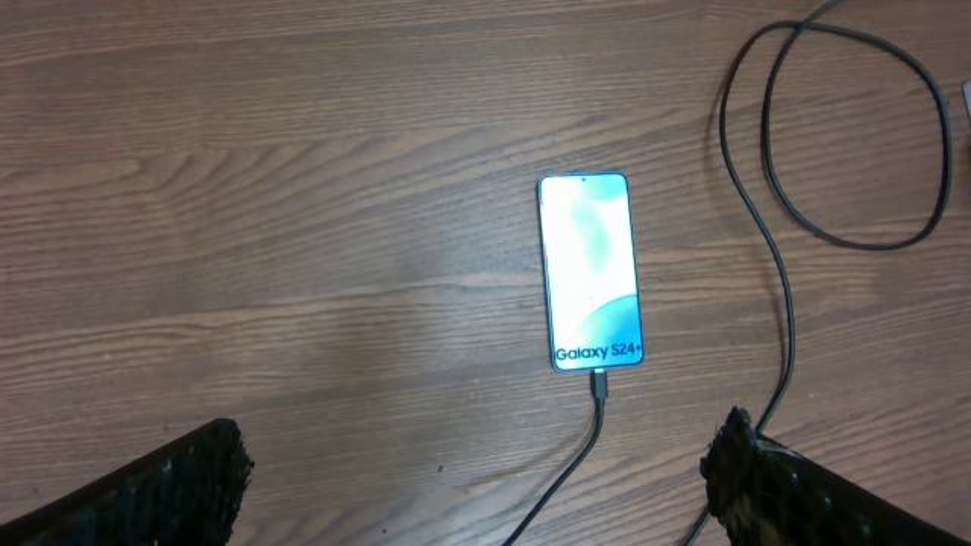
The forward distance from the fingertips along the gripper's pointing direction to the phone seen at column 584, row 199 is 31.7 cm.
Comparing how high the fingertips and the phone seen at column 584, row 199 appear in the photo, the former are lower.
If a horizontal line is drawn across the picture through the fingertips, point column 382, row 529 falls below it.
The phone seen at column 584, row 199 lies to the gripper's right.
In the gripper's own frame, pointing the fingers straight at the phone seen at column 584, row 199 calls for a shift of 8.0 cm to the right and 5.0 cm down.
